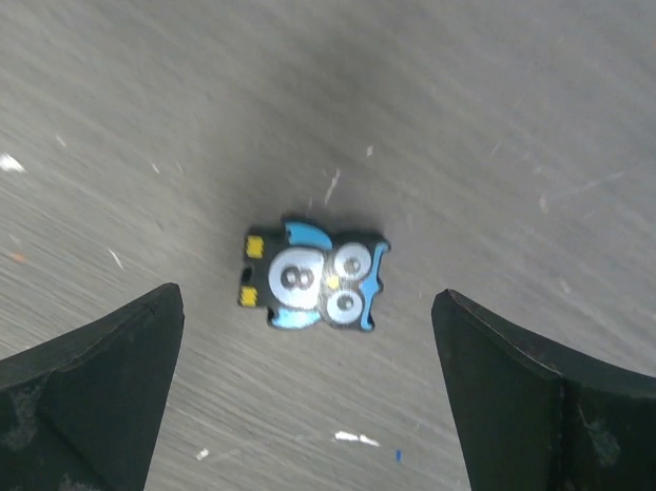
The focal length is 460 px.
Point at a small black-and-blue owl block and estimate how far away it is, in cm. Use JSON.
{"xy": [309, 279], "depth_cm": 21.8}
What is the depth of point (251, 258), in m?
0.214
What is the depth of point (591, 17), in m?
0.210
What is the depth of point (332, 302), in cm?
22.2
